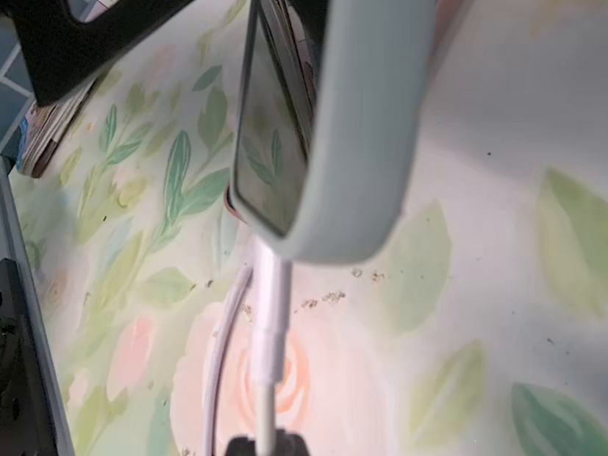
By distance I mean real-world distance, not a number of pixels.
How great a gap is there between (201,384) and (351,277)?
86 millimetres

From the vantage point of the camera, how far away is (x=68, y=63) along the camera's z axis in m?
0.10

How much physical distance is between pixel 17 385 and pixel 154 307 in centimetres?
12.5

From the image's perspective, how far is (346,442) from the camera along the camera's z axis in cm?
17.9

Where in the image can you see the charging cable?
(270,326)

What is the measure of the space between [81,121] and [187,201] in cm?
21.7

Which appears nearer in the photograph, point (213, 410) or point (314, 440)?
point (314, 440)

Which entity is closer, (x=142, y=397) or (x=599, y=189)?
(x=599, y=189)

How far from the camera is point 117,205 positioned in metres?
0.34

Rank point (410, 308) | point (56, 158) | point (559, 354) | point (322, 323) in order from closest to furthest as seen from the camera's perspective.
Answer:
point (559, 354) → point (410, 308) → point (322, 323) → point (56, 158)

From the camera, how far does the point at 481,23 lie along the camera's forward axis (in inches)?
7.89

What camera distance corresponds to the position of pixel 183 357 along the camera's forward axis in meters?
0.24

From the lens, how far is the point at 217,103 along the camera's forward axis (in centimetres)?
30.5

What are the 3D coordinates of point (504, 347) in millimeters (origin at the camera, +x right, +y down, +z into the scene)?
(58, 32, 159)

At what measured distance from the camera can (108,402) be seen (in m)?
0.27

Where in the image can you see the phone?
(376, 20)

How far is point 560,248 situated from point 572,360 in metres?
0.03

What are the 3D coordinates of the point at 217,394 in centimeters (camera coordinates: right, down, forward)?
(-3.9, 6.6, 22.1)

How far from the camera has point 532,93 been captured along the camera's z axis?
0.583ft
